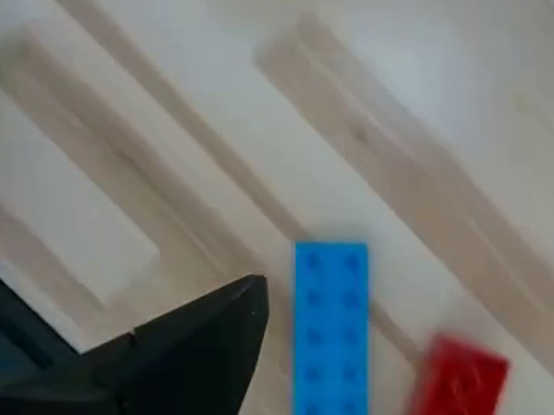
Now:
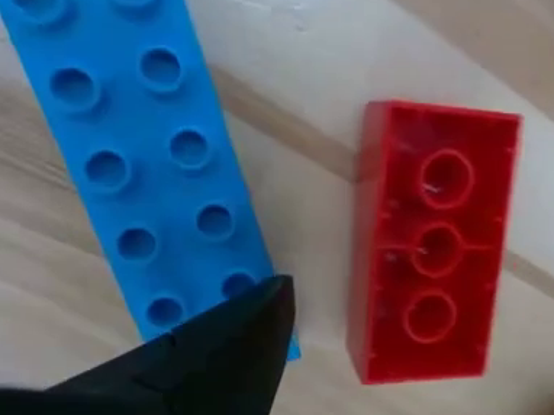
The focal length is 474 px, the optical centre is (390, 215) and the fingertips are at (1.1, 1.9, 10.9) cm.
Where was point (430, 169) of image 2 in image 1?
[458, 375]
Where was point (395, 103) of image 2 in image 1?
[450, 339]
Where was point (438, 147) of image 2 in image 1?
[466, 368]
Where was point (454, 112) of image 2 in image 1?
[478, 354]
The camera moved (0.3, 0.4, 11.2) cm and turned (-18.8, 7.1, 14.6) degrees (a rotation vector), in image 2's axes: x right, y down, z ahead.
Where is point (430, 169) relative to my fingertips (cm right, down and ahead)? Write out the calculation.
Match in image 1: (458, 375)
Lens distortion: small
Corrected for the turn = (458, 375) rotated by (18.8, -7.1, -14.6) degrees = (414, 201)
Parallax in y = 201 - 169 = 32 px
Pixels from centre = 201 - 215 = -14 px
Depth = (focal length * move down - pixels from centre * move ahead) / parallax = (474 * 0.4 - (-14) * 11.2) / 32 = (189.6 - (-156.8)) / 32 = 346.4 / 32 = 10.8 cm
Right of the camera = (x - centre x) * depth / focal length = (430 - 390) * 10.8 / 474 = 0.9 cm
Down from the camera = (y - centre y) * depth / focal length = (169 - 215) * 10.8 / 474 = -1.0 cm
Offset = (right, down, depth) - fingertips = (0.9, -1.0, 10.8) - (1.1, 1.9, 10.9) = (-0.2, -2.9, -0.1) cm
Between the fingers? no
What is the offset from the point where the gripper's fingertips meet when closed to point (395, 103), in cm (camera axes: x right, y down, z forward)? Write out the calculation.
Match in image 1: (450, 339)
Lens distortion: small
Corrected for the turn = (450, 339) rotated by (18.8, -7.1, -14.6) degrees = (399, 171)
Parallax in y = 171 - 103 = 68 px
Pixels from centre = 171 - 215 = -44 px
Depth = (focal length * move down - pixels from centre * move ahead) / parallax = (474 * 0.4 - (-44) * 11.2) / 68 = (189.6 - (-492.8)) / 68 = 682.4 / 68 = 10.0 cm
Right of the camera = (x - centre x) * depth / focal length = (395 - 390) * 10.0 / 474 = 0.1 cm
Down from the camera = (y - centre y) * depth / focal length = (103 - 215) * 10.0 / 474 = -2.4 cm
Offset = (right, down, depth) - fingertips = (0.1, -2.4, 10.0) - (1.1, 1.9, 10.9) = (-1.0, -4.3, -0.9) cm
Between the fingers? no
